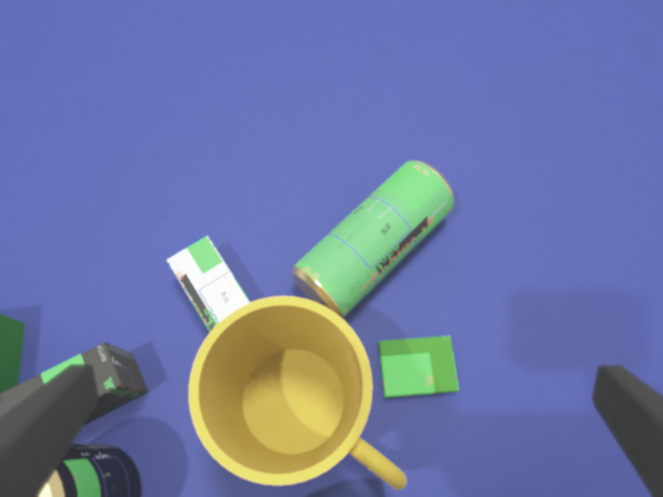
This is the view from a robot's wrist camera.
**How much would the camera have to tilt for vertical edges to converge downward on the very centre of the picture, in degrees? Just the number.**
20

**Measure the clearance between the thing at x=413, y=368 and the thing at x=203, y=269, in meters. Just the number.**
0.087

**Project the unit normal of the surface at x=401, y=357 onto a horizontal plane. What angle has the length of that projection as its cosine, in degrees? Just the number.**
90

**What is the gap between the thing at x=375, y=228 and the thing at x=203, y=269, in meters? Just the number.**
0.037

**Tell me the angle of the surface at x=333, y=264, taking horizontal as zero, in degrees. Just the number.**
3

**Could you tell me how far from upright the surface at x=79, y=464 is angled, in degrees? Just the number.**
0

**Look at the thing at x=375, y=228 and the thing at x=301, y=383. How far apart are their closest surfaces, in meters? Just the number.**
0.020

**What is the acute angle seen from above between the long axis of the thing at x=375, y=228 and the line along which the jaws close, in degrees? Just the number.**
45

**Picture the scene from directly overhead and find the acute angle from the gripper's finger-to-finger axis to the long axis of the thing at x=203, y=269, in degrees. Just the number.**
56

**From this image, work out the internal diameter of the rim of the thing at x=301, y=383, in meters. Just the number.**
0.087

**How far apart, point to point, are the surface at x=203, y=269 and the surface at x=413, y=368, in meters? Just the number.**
0.173

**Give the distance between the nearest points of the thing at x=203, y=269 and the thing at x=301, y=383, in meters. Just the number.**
0.011

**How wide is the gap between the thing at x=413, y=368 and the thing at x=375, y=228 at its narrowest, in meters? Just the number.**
0.033

